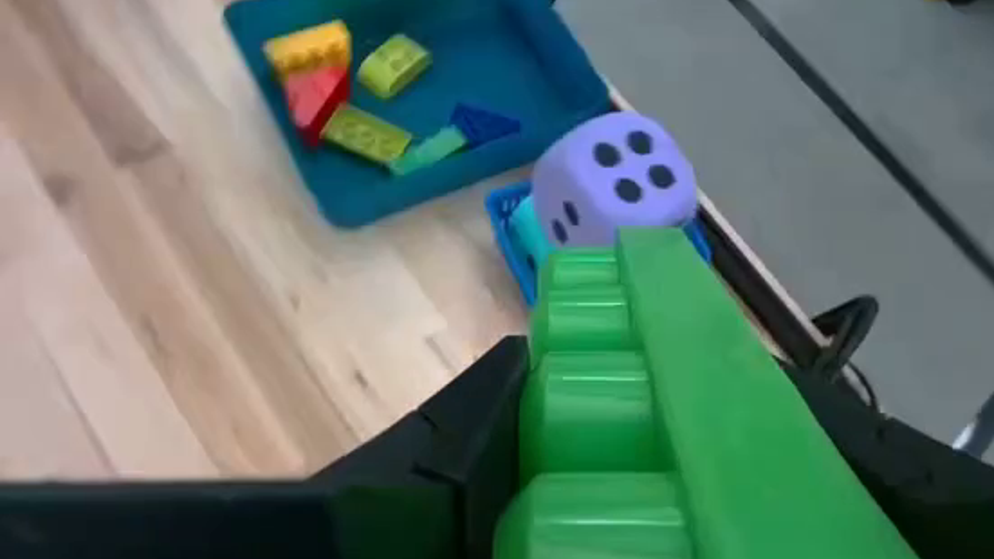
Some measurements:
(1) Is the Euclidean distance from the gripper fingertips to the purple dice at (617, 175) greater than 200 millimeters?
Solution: yes
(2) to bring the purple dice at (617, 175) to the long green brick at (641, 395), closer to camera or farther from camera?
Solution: closer
